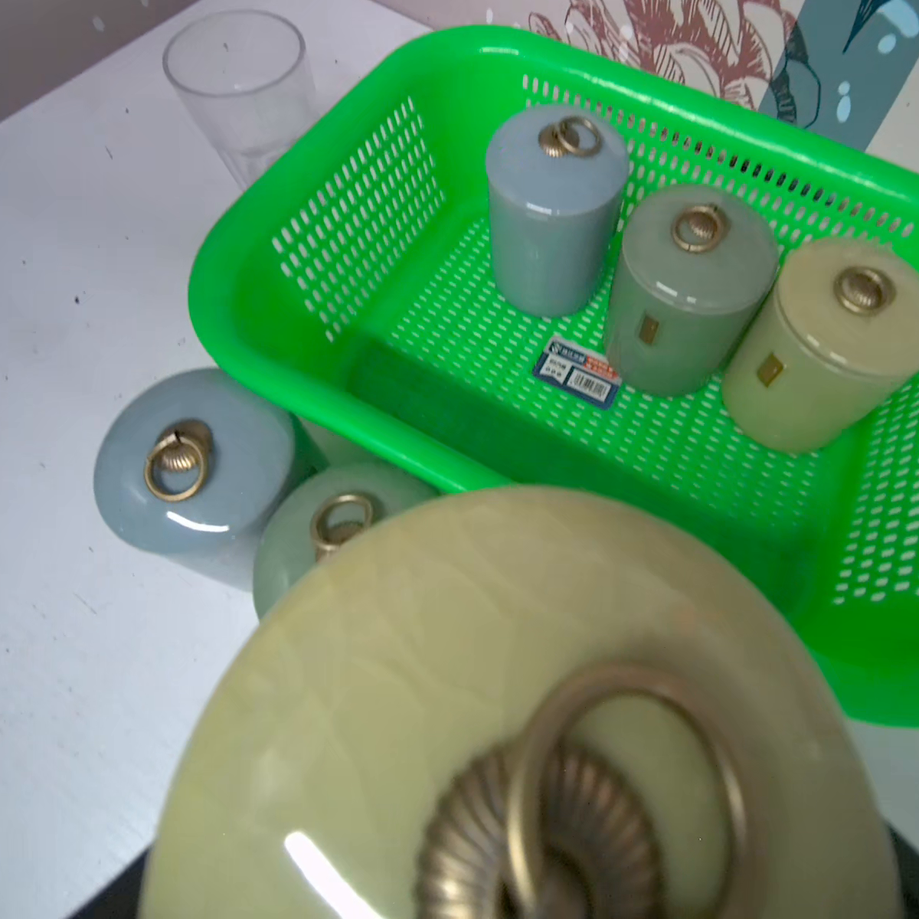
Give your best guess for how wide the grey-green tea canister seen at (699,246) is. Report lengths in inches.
My estimate is 2.9 inches.
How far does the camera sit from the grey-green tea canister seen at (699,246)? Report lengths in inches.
Looks like 9.9 inches.
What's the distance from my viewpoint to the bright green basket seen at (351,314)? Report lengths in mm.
321 millimeters, roughly.
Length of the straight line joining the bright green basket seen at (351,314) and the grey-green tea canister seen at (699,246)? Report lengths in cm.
20.5 centimeters
